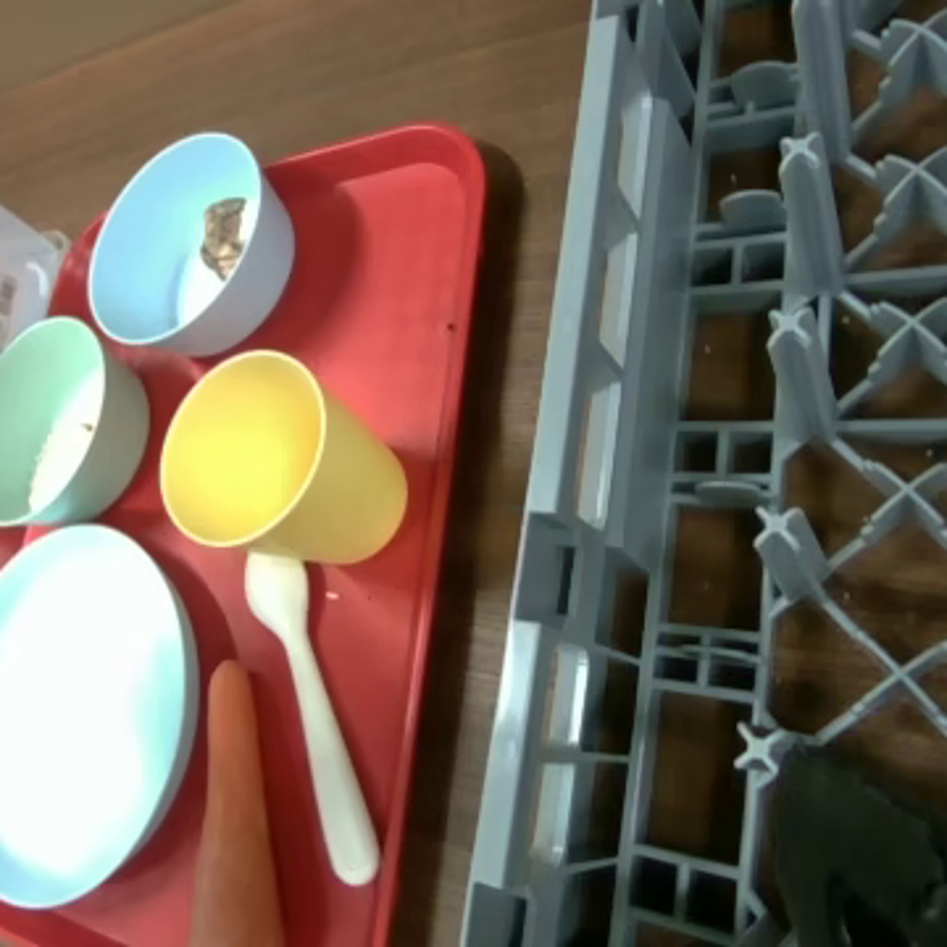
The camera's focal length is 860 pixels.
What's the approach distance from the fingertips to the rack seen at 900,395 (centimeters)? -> 18.6
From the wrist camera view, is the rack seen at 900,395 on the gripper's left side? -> no
